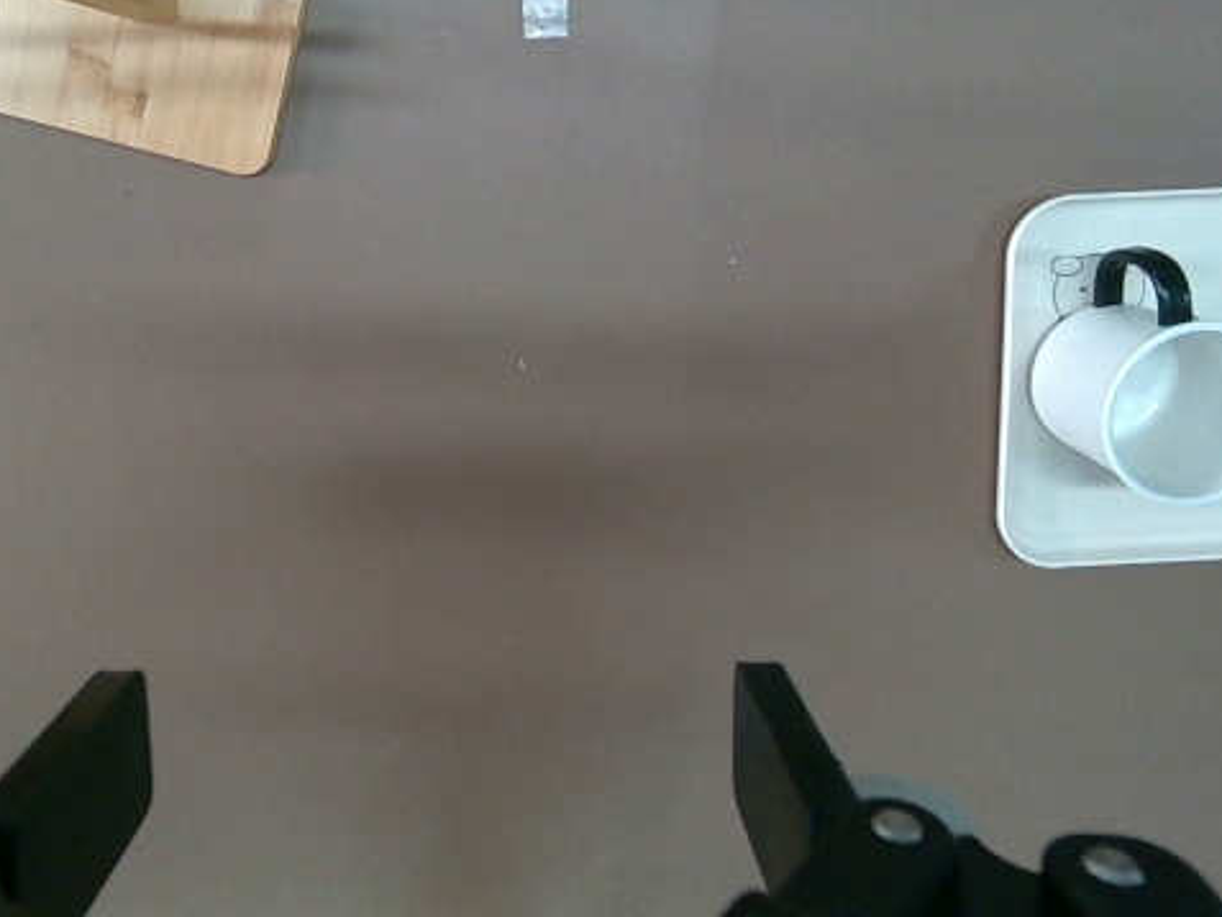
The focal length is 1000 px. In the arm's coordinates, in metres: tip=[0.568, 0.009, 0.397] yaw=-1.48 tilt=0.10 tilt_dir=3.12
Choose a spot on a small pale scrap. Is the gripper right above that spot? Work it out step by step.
Small pale scrap: at (544, 1)
Where the gripper would land: (500, 287)
Error right in the image: about 0.028 m
Error up in the image: about 0.156 m
Image right, in the arm's axes = (cos(yaw), sin(yaw)) = (cos(-1.48), sin(-1.48)) = (0.091, -0.996)
Image up, in the arm's axes = (-sin(yaw), cos(yaw)) = (0.996, 0.091)
Move = error right * image right + error up * image up = 0.028 * (0.091, -0.996) + 0.156 * (0.996, 0.091) = (0.158, -0.014) m
Target = tip + move = (0.568, 0.009) + (0.158, -0.014) = (0.726, -0.005) m
Length of the move = sqrt(0.158^2 + (-0.014)^2) = 0.159 m
Lined up (within 0.02 m)? 0.159 >= 0.02, so no
